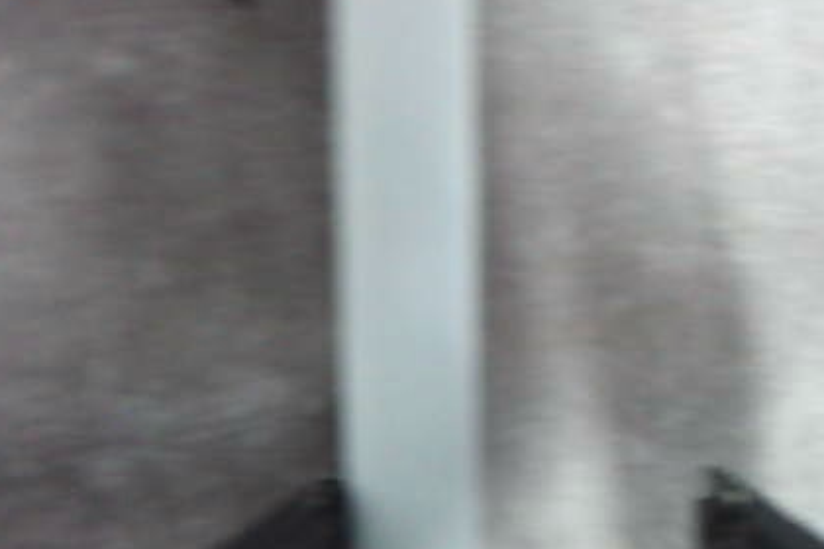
### Sideways and up-down adjustment to point the claw at the grey handle? Report lengths in centimetres. Just the number. Count left and up as positive.
+1.6, +3.3

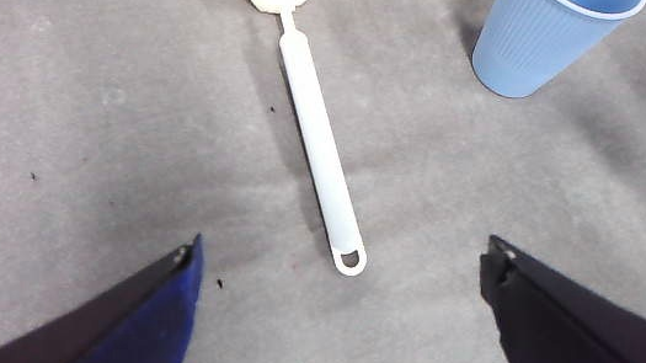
### Sideways and up-down adjustment to point the claw at the cup at column 556, row 14? Report lengths in centimetres. Just the number. Use signs: + is left and up.
-12.3, +2.8

